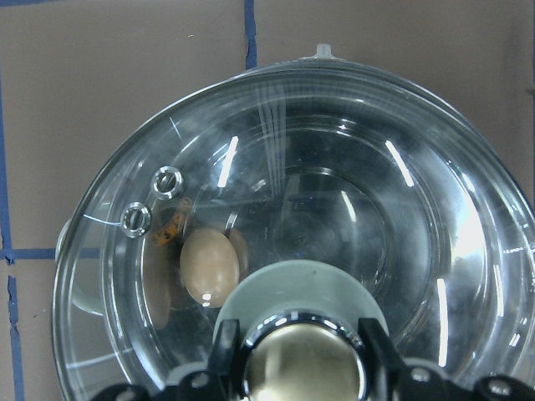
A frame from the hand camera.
Q1. Is the egg @ (209, 258) at a distance of less than 30 centimetres from the tips of the gripper fingers? (Y/N)
A1. Y.

Q2. Up or down from the gripper's aim in the wrist cam: how far to the lid @ (331, 162)?
A2. In end-effector coordinates, the vertical delta from the gripper's pointing axis to the lid @ (331, 162) is 7.1 centimetres up.

Q3. How far does the hand have to reach forward to get level with the lid @ (331, 162)?
A3. The forward offset of the lid @ (331, 162) from the gripper's fingertips along the gripper's axis is 13.4 centimetres.

Q4. In which direction and by how much should the end effector translate sideways to align with the lid @ (331, 162)?
A4. The left/right gap between the gripper fingers and the lid @ (331, 162) measures 3.3 centimetres right.

